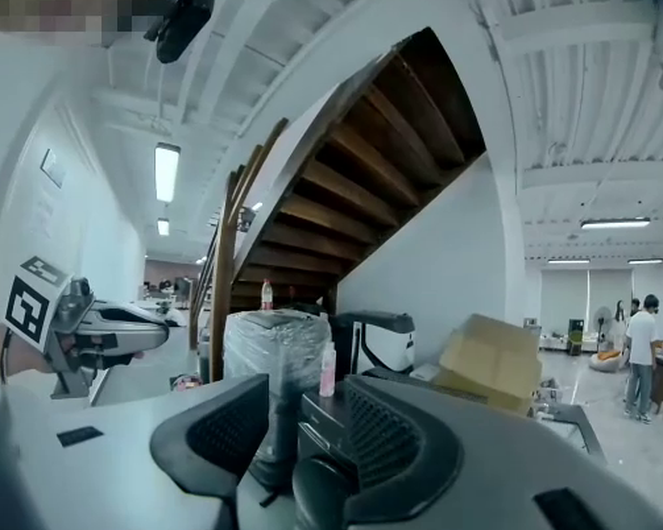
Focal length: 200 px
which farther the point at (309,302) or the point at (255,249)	the point at (309,302)
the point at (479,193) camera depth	1.50 metres
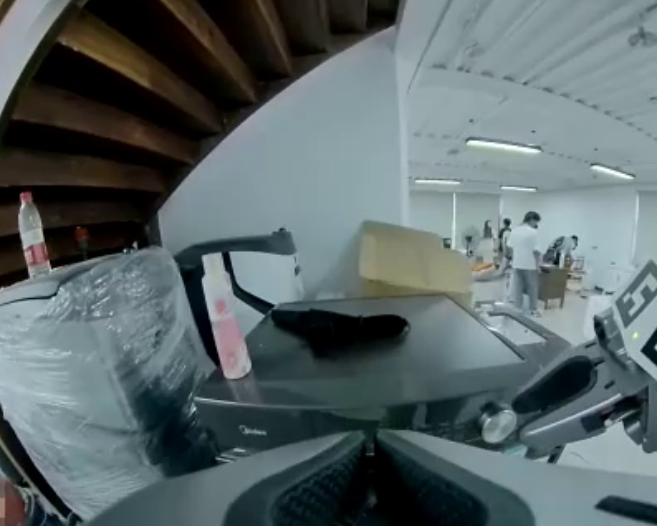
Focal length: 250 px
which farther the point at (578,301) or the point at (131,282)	the point at (578,301)
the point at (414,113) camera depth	2.95 metres
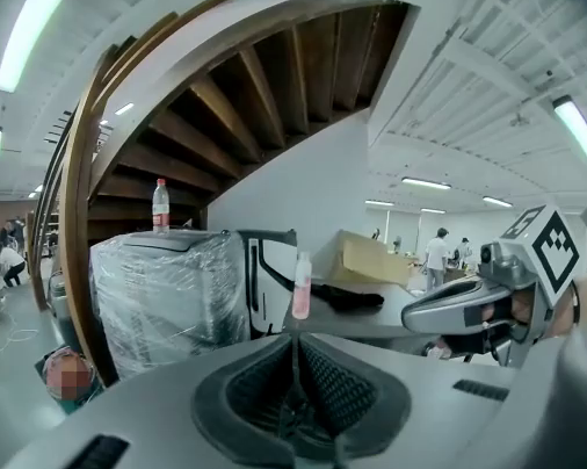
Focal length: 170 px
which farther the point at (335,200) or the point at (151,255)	the point at (335,200)
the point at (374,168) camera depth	3.65 metres
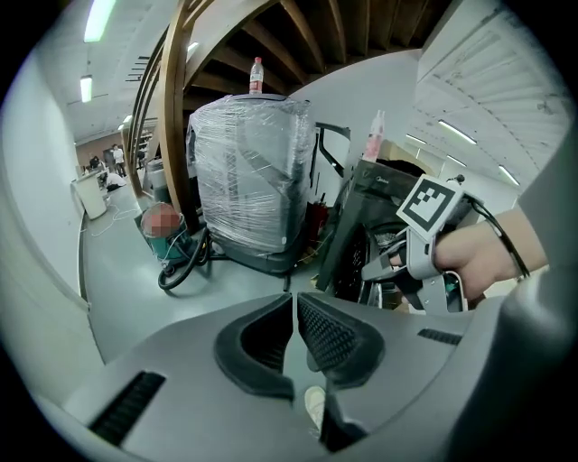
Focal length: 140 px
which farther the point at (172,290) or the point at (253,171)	the point at (172,290)
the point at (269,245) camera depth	0.82 metres
